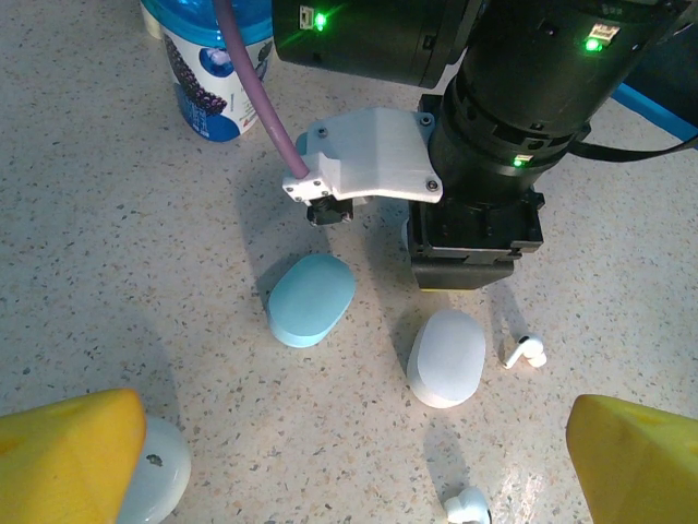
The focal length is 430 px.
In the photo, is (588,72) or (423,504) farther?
(423,504)

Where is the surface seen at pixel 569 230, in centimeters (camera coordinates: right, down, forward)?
(19.2, -2.6, 36.7)

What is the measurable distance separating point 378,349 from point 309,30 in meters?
0.186

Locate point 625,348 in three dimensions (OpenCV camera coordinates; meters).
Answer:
(0.206, 0.065, 0.314)

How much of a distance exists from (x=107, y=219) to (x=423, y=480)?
24.5 cm

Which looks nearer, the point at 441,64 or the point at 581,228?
the point at 441,64

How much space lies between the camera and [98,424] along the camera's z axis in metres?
0.079

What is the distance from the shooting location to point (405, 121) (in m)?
0.221

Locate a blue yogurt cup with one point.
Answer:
(213, 66)

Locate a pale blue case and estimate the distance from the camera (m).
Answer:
[312, 299], 0.242 m

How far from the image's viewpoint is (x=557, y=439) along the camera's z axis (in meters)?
0.263

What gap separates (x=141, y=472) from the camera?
0.607ft

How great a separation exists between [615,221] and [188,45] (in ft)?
1.251

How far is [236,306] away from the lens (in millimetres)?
257

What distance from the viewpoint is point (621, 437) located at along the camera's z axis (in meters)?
0.074

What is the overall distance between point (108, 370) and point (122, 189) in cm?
12.3

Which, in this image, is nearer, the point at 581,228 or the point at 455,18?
the point at 455,18

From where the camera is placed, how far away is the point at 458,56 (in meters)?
0.141

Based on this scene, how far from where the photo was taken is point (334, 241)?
0.300 m
